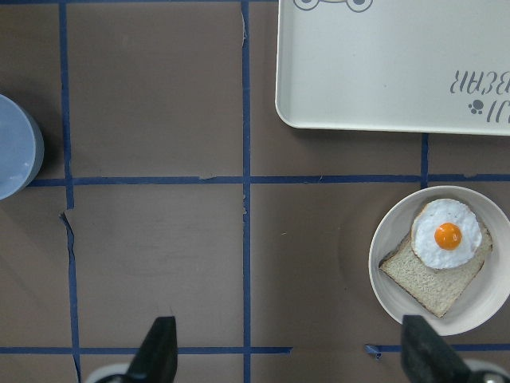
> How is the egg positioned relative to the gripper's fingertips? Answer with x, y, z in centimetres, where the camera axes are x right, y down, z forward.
(22.9, -0.9, 31.5)
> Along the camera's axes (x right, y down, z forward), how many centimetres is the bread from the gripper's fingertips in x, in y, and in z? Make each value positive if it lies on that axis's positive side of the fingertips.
(22.4, 6.9, 33.2)
